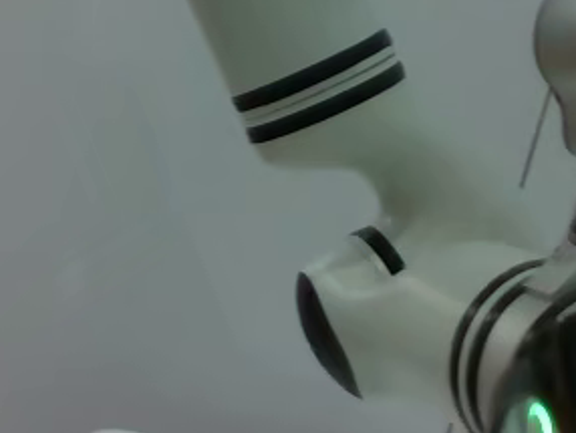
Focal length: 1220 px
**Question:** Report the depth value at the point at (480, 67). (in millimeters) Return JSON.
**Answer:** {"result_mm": 686}

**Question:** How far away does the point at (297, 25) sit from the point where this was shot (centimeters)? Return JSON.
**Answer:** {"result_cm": 39.6}

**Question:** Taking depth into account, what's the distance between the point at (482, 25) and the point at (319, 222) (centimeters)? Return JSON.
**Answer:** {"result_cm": 14.8}

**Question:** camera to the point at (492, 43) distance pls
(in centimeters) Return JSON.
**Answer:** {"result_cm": 68.3}

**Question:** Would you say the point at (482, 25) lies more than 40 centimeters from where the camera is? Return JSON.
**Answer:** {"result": true}

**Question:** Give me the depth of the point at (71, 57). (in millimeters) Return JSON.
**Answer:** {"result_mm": 721}

